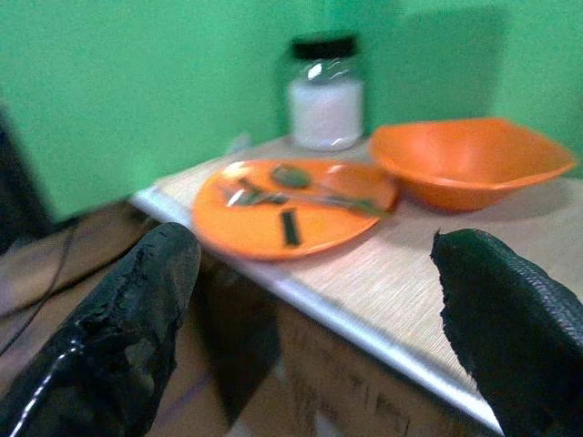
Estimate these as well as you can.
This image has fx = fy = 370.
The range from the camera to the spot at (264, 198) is 43.3 cm.
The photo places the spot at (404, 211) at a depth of 38.8 cm.
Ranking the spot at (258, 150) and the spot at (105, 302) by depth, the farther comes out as the spot at (258, 150).
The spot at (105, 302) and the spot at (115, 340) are 0.7 cm apart.
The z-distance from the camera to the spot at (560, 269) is 30.3 cm.
